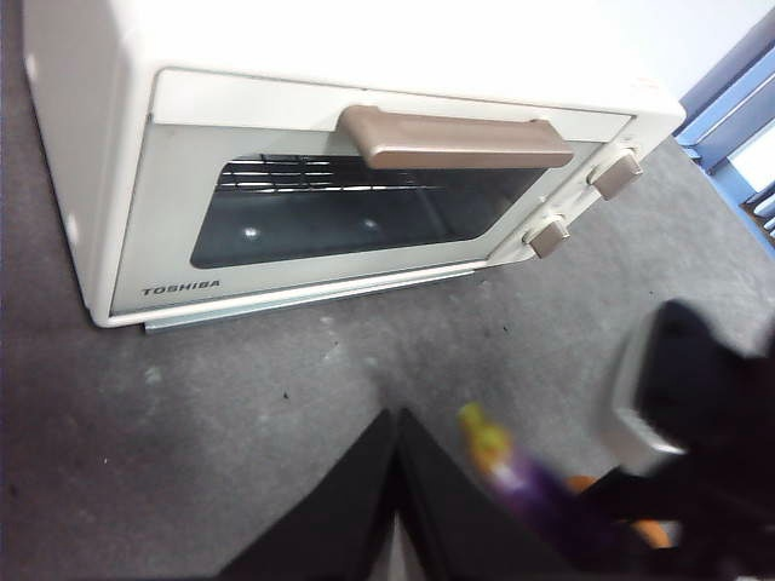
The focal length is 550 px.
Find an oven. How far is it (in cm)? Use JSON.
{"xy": [121, 145], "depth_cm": 20.5}
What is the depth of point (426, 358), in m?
0.43
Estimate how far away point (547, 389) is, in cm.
47.6
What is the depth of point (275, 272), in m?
0.34
